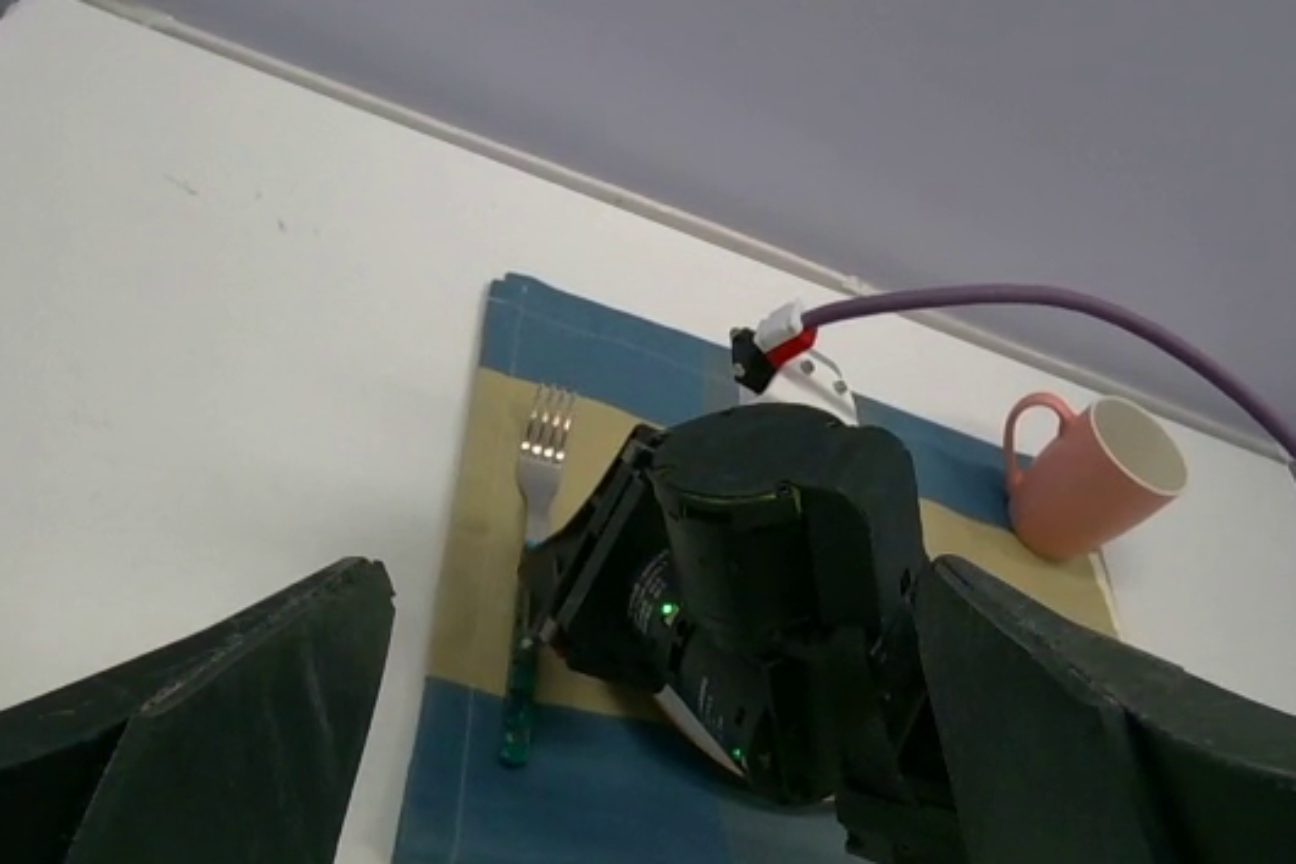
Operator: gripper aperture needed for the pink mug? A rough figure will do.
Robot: About 11 centimeters
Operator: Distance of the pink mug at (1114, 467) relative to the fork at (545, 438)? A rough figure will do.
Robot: About 36 centimeters
